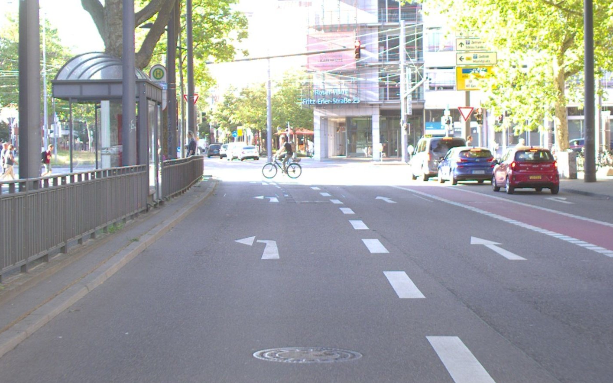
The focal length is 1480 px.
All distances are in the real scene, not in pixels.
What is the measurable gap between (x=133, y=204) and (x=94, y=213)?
4.76m

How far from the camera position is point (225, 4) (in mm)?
57985

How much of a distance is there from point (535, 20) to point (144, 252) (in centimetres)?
4940

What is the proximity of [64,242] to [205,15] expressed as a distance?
41.3 m

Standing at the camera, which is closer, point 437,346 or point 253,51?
point 437,346

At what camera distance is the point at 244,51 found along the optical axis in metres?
57.0

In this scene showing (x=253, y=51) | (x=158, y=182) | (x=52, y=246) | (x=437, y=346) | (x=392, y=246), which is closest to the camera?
(x=437, y=346)

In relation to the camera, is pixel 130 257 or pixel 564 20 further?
pixel 564 20

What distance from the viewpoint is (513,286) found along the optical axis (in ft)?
53.4

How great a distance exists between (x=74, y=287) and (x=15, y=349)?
440 centimetres

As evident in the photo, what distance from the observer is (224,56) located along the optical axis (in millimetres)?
60832

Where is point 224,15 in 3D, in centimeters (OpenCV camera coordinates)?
(-319, -683, 5776)

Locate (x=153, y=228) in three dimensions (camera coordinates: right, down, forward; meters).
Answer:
(-2.54, 0.61, 24.62)

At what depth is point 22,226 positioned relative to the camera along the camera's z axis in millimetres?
14343

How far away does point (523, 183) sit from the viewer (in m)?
46.0

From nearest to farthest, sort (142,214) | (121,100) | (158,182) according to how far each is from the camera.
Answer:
(142,214), (158,182), (121,100)

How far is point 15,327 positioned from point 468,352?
3.57 metres

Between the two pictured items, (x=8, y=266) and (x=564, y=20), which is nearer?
(x=8, y=266)

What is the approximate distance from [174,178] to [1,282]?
63.5ft

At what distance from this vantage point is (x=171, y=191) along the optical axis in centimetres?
3181

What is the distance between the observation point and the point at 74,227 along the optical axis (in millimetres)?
17805

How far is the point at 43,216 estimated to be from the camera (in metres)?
15.5

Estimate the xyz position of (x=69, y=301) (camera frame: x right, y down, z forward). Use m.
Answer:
(-2.19, 1.02, 13.73)
